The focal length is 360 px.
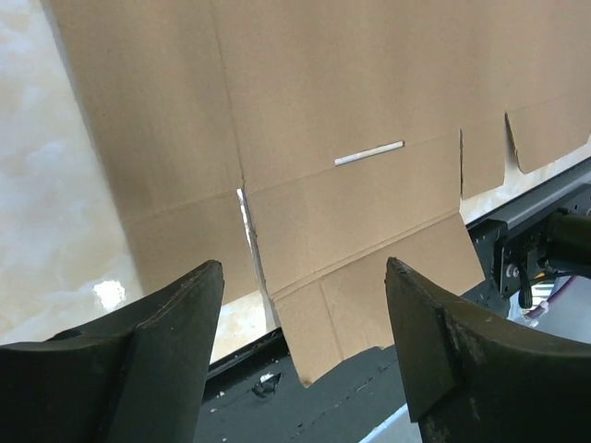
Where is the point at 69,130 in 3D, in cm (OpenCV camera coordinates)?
(-8.9, -3.5, 13.8)

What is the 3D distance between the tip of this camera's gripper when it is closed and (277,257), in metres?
0.060

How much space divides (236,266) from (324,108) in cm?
9.9

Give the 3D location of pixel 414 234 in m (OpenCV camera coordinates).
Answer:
(0.086, 0.010, 0.271)

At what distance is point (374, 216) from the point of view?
0.243 meters

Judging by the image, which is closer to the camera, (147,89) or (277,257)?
(147,89)

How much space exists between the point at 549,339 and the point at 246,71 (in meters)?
0.157

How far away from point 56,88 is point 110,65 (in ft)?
0.070

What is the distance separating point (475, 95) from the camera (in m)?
0.272

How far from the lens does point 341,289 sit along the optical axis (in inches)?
9.50

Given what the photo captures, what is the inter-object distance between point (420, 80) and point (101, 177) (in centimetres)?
19.9

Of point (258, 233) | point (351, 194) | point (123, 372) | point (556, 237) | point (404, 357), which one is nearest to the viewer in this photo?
point (123, 372)

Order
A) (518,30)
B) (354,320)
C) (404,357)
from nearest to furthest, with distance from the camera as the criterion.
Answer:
1. (404,357)
2. (354,320)
3. (518,30)

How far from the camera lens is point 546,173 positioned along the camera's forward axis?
37.2cm

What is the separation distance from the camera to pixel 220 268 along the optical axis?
14.6cm

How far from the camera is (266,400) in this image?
0.226 meters

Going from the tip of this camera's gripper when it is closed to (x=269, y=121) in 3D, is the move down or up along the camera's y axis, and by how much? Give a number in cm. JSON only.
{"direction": "up", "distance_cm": 7.0}

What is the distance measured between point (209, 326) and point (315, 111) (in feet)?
0.415

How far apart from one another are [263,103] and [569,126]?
35.8cm

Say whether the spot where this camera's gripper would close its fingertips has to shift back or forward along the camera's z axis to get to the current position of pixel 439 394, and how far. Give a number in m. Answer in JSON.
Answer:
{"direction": "back", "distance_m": 0.061}

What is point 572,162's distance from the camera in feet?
1.314

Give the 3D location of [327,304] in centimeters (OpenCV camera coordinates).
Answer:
(1.8, 5.4, 23.6)

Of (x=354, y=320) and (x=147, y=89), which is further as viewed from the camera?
(x=354, y=320)

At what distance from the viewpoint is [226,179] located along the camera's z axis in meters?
0.179

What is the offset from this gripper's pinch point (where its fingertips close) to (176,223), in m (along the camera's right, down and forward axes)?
(-0.059, -0.018, 0.021)

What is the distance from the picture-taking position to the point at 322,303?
0.765ft
